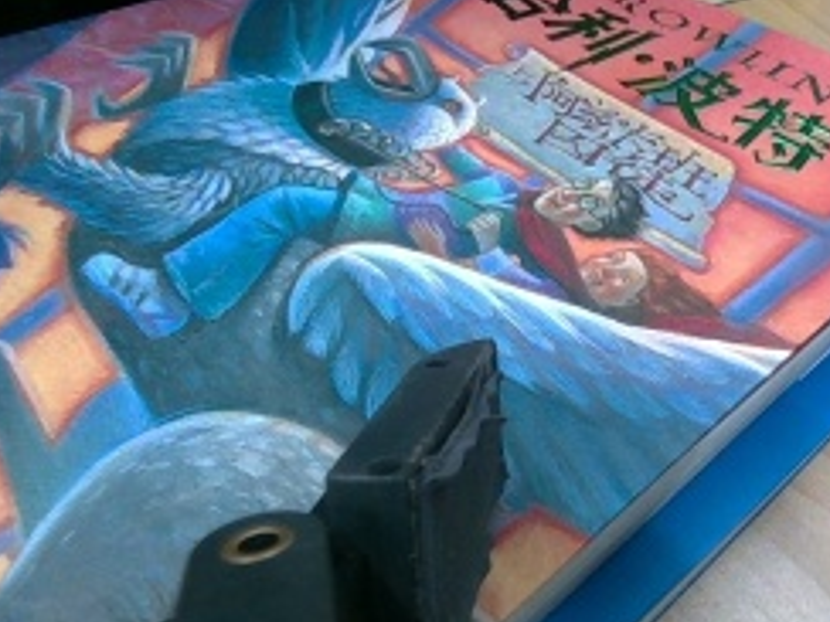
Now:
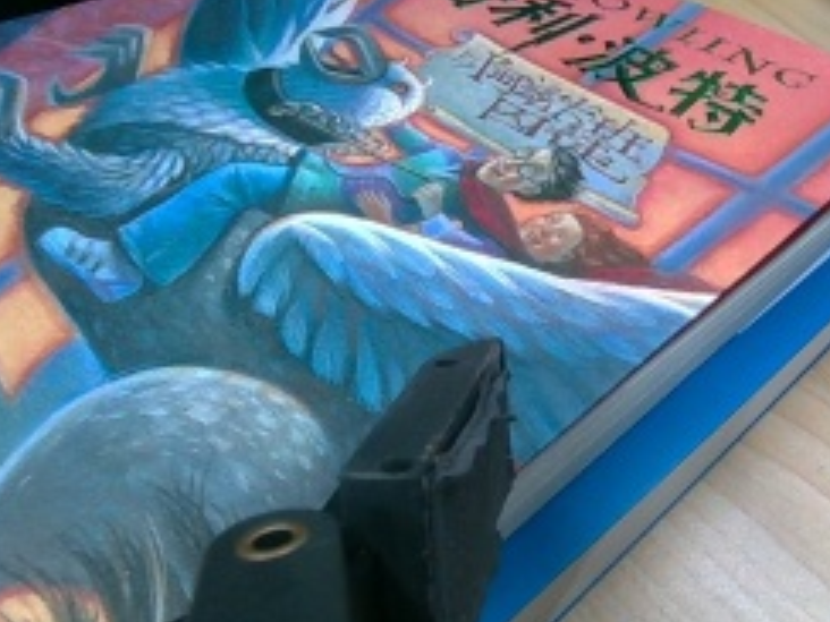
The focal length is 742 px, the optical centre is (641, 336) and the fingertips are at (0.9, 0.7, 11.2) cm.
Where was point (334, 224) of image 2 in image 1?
[386, 256]
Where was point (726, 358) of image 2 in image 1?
[788, 407]
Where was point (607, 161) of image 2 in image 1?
[670, 195]
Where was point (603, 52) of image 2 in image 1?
[663, 74]
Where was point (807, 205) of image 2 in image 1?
out of view
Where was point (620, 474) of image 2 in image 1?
[677, 530]
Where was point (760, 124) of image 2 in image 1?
[829, 160]
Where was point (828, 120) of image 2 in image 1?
out of view
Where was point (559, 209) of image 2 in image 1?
[622, 247]
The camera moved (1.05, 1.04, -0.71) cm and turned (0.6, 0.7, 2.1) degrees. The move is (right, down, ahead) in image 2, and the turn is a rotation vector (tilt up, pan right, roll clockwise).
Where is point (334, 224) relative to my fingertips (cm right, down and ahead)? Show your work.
Match in image 1: (386, 256)
Lens distortion: small
Corrected for the turn = (386, 256) rotated by (-0.6, -0.7, -2.1) degrees = (373, 273)
Shift in y = 273 − 224 = 49 px
Pixels from centre = 273 − 336 = -63 px
Depth = (focal length × move down − pixels from centre × move ahead) ÷ shift = (742 × 1.04 − (-63) × (-0.71)) ÷ 49 = (771.68 − 44.73) ÷ 49 = 726.95 ÷ 49 = 14.8 cm
Right of the camera = (x − centre x) × depth ÷ focal length = (334 − 641) × 14.8 ÷ 742 = -6.1 cm
Down from the camera = (y − centre y) × depth ÷ focal length = (224 − 336) × 14.8 ÷ 742 = -2.2 cm
From the fingertips = (right, down, depth) − fingertips = (-6.1, -2.2, 14.8) − (0.9, 0.7, 11.2) = (-7.0, -2.9, 3.6) cm
Would closing now pinch that exact spot? no
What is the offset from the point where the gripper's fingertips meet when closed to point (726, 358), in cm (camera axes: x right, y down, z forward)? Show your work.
Match in image 1: (788, 407)
Lens distortion: small
Corrected for the turn = (788, 407) rotated by (-0.6, -0.7, -2.1) degrees = (781, 409)
Shift in x = 781 − 726 = 55 px
Pixels from centre = 781 − 641 = 140 px
Depth = (focal length × move right − pixels from centre × move ahead) ÷ shift = (742 × 1.05 − 140 × (-0.71)) ÷ 55 = (779.1 − (-99.4)) ÷ 55 = 878.5 ÷ 55 = 16.0 cm
Right of the camera = (x − centre x) × depth ÷ focal length = (726 − 641) × 16.0 ÷ 742 = 1.8 cm
Down from the camera = (y − centre y) × depth ÷ focal length = (358 − 336) × 16.0 ÷ 742 = 0.5 cm
From the fingertips = (right, down, depth) − fingertips = (1.8, 0.5, 16.0) − (0.9, 0.7, 11.2) = (0.9, -0.2, 4.8) cm
Would closing now pinch that exact spot? no
